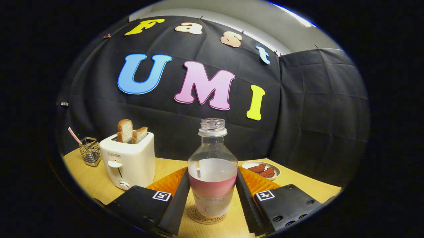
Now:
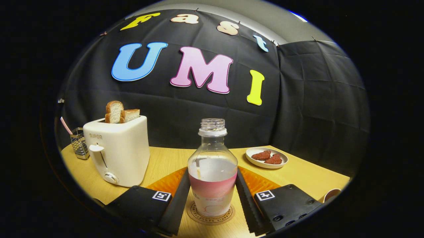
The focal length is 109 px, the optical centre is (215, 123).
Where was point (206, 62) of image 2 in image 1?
[209, 79]
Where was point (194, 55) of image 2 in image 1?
[197, 70]
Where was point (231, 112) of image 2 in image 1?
[230, 127]
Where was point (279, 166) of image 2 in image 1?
[271, 179]
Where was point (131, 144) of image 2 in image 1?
[143, 161]
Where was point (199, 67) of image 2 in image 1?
[202, 83]
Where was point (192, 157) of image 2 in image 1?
moved
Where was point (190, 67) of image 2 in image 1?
[194, 83]
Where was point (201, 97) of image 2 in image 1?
[203, 113]
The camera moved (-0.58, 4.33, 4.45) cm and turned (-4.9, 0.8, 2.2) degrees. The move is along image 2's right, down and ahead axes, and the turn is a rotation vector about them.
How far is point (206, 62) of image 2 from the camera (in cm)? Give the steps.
Same point in image 1: (209, 79)
Lens distortion: too large to triangulate
Depth ≈ 52.2 cm
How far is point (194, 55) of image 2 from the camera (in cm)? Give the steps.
Same point in image 1: (197, 70)
Lens distortion: too large to triangulate
Depth ≈ 48.0 cm
